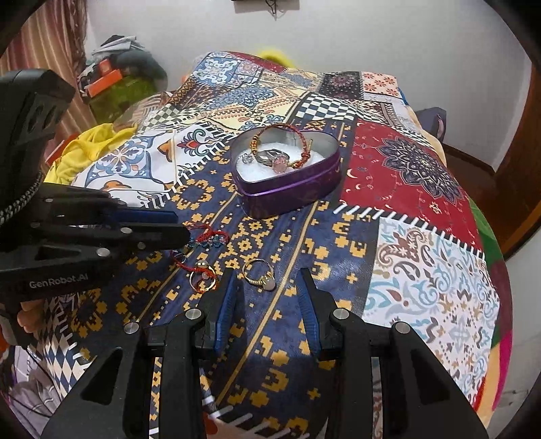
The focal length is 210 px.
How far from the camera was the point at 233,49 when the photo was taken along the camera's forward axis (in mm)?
1061

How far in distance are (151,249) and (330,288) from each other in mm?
112

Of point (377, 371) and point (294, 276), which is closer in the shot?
point (377, 371)

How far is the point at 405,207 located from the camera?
5.60 inches

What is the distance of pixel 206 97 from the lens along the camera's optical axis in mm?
469

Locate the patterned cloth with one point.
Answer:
[423,270]

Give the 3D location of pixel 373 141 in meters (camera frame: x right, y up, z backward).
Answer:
(0.131, 0.099, -0.213)

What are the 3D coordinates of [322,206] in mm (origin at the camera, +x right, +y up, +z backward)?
(46, 13, -162)

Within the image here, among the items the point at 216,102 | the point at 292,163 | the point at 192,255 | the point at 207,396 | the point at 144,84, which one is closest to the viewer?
the point at 207,396

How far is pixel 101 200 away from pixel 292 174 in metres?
0.14

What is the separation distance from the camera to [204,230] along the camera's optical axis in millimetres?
164

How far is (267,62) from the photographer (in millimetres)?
620

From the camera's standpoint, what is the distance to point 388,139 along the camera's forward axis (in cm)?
21.5

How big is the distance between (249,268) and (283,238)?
1.27 inches

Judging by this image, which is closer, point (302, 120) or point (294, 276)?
point (294, 276)

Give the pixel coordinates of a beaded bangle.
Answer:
(277, 142)

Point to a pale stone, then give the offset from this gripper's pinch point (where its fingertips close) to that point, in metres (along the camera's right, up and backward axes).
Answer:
[259, 274], offset (-0.004, 0.003, -0.003)

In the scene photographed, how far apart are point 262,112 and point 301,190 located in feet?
0.65

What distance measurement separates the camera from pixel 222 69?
515mm

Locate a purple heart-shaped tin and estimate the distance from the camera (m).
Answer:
(287, 189), 0.147 m

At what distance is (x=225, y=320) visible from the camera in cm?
8.0
